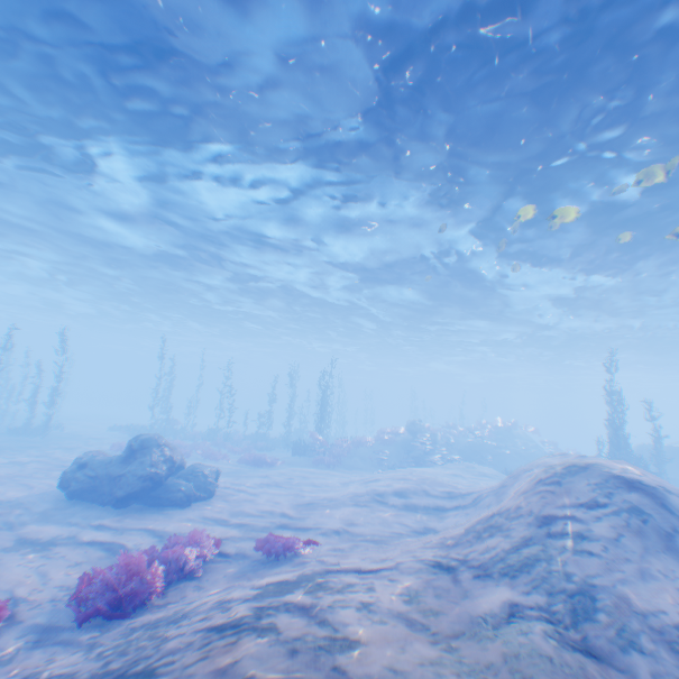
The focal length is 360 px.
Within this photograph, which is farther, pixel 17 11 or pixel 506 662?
pixel 17 11

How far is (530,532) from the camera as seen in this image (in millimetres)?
5440

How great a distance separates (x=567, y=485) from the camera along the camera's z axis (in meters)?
6.34

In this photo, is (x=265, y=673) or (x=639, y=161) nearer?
(x=265, y=673)

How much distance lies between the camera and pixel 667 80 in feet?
29.0

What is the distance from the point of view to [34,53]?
33.0 ft

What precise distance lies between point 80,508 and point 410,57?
1617 cm

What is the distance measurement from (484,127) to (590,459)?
382 inches

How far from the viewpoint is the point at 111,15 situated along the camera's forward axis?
878cm

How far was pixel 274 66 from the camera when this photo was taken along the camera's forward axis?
967 centimetres

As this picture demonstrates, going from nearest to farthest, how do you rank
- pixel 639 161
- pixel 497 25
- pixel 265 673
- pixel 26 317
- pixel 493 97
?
pixel 265 673 < pixel 497 25 < pixel 493 97 < pixel 639 161 < pixel 26 317

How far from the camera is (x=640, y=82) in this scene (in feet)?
29.5

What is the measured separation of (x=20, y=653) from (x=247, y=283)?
969 inches

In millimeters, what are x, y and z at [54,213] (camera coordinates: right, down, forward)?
(-15476, -6853, 19645)

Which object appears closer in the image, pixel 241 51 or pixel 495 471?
pixel 241 51

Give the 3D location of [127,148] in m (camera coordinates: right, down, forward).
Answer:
(-8.06, -7.27, 13.67)

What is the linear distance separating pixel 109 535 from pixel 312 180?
44.2 ft

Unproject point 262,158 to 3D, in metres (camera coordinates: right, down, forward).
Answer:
(-2.90, -6.79, 13.42)

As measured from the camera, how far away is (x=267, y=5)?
26.8 feet

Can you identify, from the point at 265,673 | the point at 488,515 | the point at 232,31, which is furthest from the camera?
the point at 232,31

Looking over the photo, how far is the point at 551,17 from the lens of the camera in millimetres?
7770

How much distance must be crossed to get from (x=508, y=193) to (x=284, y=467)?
18436 millimetres

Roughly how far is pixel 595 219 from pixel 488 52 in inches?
384
